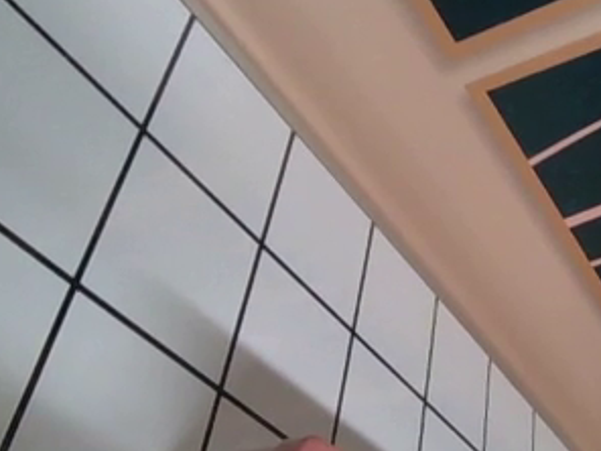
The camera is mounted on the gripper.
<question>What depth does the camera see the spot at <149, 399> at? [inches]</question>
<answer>15.0</answer>
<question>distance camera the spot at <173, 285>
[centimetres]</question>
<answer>41.6</answer>
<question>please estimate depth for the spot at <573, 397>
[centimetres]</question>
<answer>79.8</answer>
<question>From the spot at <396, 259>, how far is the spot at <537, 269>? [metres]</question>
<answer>0.136</answer>
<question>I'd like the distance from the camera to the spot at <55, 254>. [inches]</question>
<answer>14.3</answer>
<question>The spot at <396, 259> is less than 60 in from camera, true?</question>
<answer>Yes.</answer>
